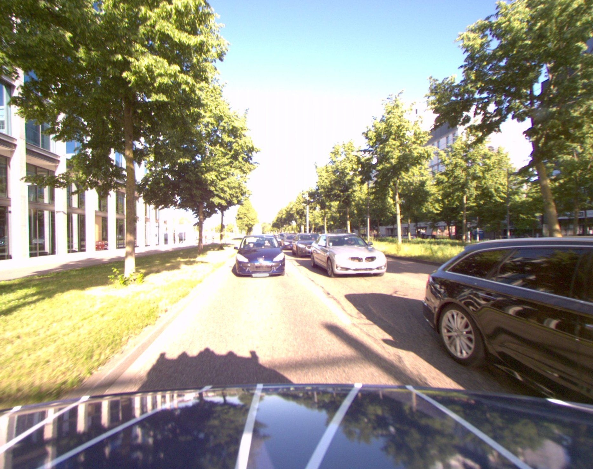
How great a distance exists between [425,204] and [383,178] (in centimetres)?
2494

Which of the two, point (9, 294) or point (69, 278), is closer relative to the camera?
point (9, 294)

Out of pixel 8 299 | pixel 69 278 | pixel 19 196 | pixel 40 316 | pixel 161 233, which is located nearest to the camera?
pixel 40 316

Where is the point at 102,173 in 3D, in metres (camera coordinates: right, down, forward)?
(-6.42, -2.00, 8.87)

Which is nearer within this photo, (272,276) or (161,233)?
(272,276)

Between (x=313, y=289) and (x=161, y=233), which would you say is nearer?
(x=313, y=289)

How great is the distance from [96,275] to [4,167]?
1769cm

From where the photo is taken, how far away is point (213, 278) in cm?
990

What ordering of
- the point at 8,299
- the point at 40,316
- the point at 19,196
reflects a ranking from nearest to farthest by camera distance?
the point at 40,316 → the point at 8,299 → the point at 19,196

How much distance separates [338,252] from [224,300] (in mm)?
4686

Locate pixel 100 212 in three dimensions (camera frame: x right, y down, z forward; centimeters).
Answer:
(-1990, -219, 2709)

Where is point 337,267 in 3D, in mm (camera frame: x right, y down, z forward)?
(1239, 1042, 9470)

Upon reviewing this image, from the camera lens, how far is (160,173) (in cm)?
1448

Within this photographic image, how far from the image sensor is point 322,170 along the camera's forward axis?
29.4 meters

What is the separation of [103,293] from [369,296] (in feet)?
23.7

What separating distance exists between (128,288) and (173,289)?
4.04 feet

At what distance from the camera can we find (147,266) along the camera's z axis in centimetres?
1366

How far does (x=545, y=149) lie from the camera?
9542 millimetres

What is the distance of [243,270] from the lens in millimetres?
9440

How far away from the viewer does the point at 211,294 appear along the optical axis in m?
7.77

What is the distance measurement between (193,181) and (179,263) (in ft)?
14.8

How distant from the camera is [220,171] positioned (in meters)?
17.2

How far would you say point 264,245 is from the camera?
12049 millimetres
